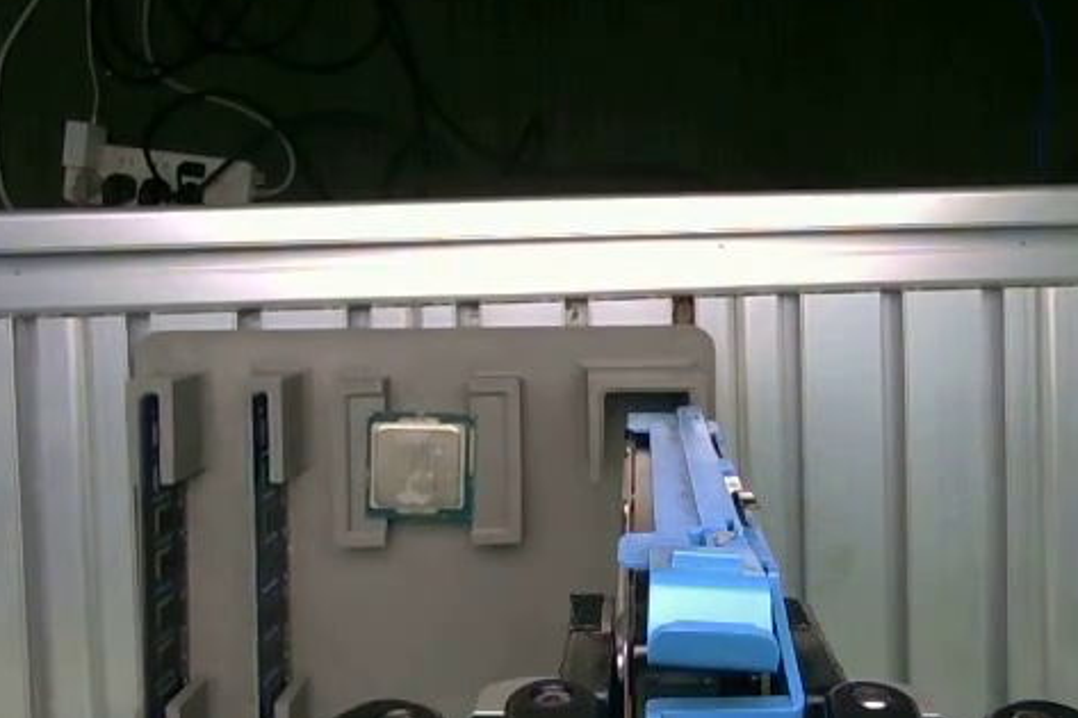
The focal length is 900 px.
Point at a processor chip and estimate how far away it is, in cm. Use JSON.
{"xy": [418, 468], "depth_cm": 31.4}
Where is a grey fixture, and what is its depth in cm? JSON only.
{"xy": [436, 664], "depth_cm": 32.7}
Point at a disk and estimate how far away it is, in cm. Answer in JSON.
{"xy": [703, 605], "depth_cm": 12.4}
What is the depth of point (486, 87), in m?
1.16
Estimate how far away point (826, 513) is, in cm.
34.5
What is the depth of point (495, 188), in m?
1.16
